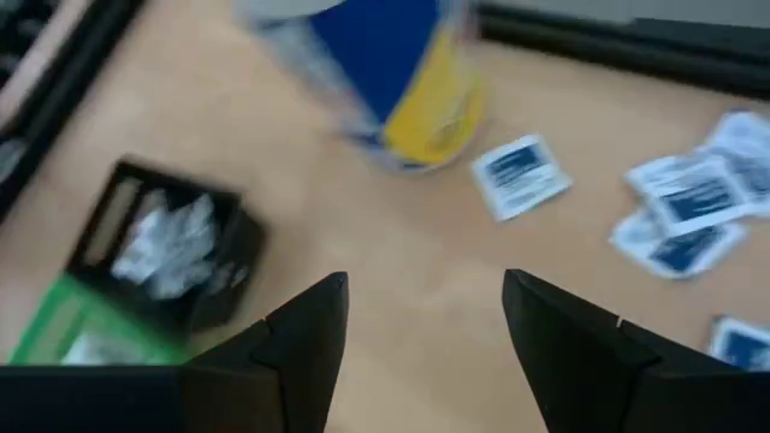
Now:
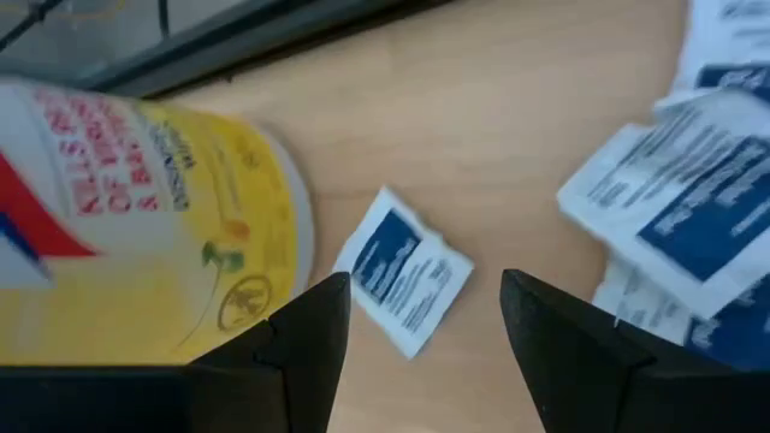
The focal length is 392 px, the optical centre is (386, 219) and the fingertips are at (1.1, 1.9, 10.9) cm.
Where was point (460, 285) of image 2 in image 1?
[557, 191]
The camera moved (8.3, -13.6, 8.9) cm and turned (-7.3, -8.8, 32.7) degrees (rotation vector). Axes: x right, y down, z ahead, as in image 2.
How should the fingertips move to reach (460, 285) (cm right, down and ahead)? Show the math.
In image 1: (557, 191)
Lens distortion: small
Without the rotation = (557, 191) rotated by (7.3, 8.8, -32.7) degrees = (575, 22)
Parallax in y = 22 − 285 = -263 px
Pixels from centre = 22 − 219 = -197 px
Depth = (focal length × move down − pixels from centre × move ahead) / parallax = (392 × (-13.6) − (-197) × 8.9) / (-263) = (-5331.2 − (-1753.3)) / (-263) = -3577.9 / (-263) = 13.6 cm
Right of the camera = (x − centre x) × depth / focal length = (460 − 386) × 13.6 / 392 = 2.6 cm
Down from the camera = (y − centre y) × depth / focal length = (285 − 219) × 13.6 / 392 = 2.3 cm
From the fingertips = (right, down, depth) − fingertips = (2.6, 2.3, 13.6) − (1.1, 1.9, 10.9) = (1.5, 0.4, 2.7) cm
Between the fingers? no
